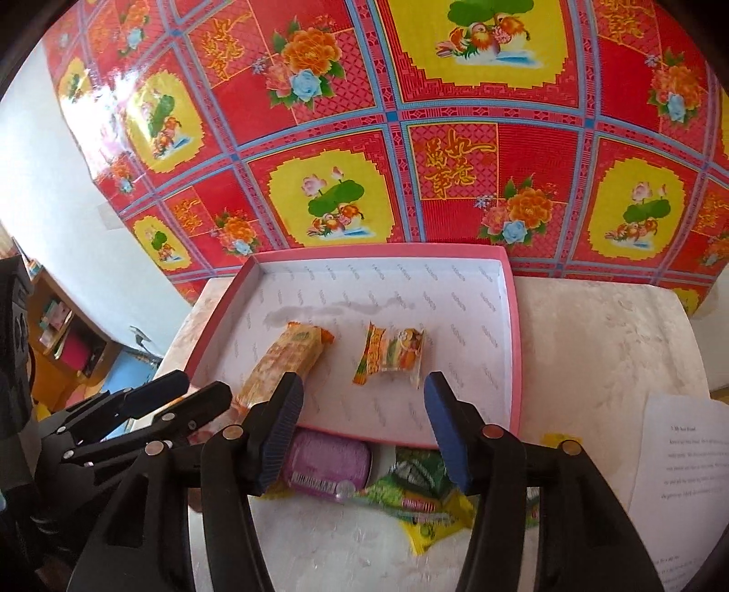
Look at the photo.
I need the actual distance from the point at (141, 416) to the point at (399, 79), not the on-screen one.
28.1 centimeters.

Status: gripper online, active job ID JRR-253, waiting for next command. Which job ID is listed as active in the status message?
The active job ID is JRR-253.

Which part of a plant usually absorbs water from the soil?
The roots

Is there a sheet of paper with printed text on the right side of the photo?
Yes, there is.

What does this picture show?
A black gripper reaches over a table where two wrapped items sit in a shallow pink-edged box, with more packets in front and a red floral-patterned covering behind.

